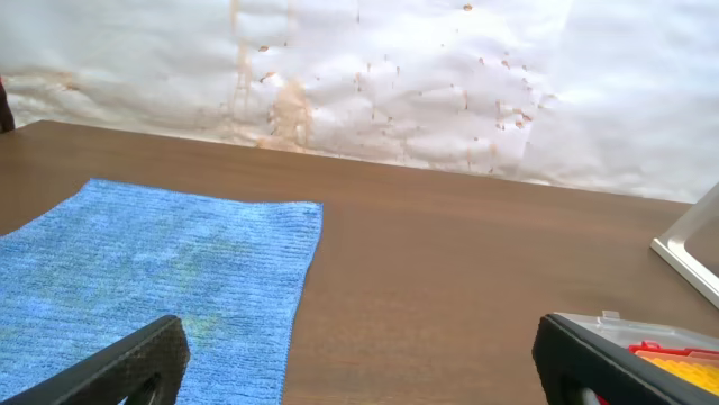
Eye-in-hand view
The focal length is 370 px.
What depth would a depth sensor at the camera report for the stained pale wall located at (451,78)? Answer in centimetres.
56.2 cm
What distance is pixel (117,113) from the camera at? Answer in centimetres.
61.5 cm
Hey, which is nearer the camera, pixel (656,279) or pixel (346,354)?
pixel (346,354)
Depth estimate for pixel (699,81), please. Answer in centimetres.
54.8 cm
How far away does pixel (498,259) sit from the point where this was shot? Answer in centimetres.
42.6 cm
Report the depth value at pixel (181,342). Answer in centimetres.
9.9 cm
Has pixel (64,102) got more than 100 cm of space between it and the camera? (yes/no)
no
